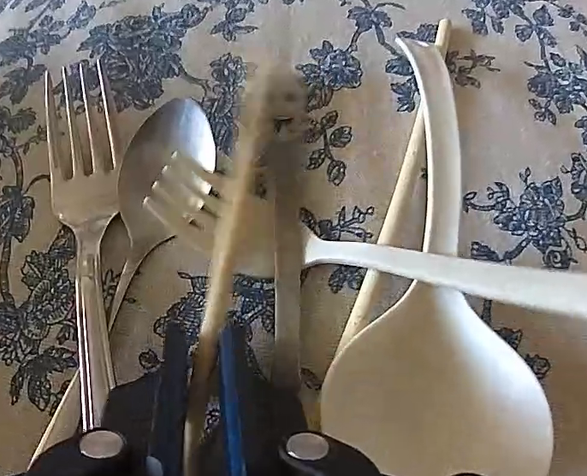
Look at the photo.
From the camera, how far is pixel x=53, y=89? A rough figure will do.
0.18 m
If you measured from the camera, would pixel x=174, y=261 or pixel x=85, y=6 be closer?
Pixel x=174, y=261
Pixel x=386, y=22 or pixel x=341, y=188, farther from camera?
Pixel x=386, y=22
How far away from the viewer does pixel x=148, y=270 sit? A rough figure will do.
0.14 m
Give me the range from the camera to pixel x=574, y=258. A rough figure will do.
0.15 m
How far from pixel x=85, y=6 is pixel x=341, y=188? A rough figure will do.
0.15 m
